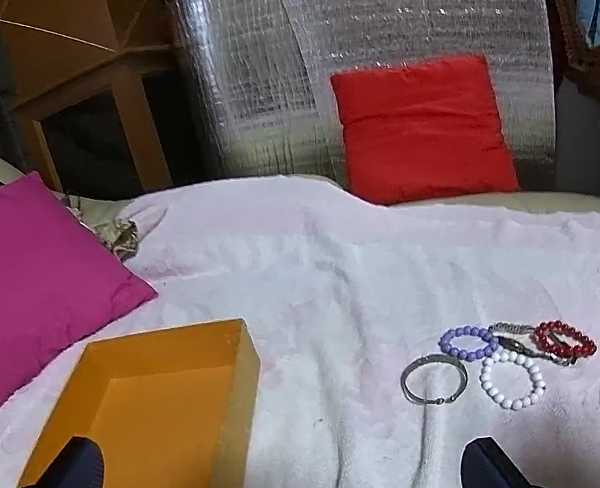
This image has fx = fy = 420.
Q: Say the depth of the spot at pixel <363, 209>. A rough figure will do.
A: 78cm.
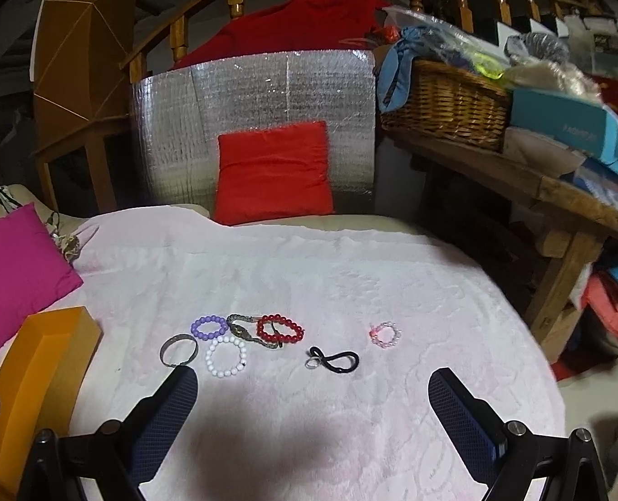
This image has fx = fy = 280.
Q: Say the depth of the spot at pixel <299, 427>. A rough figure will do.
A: 26cm.
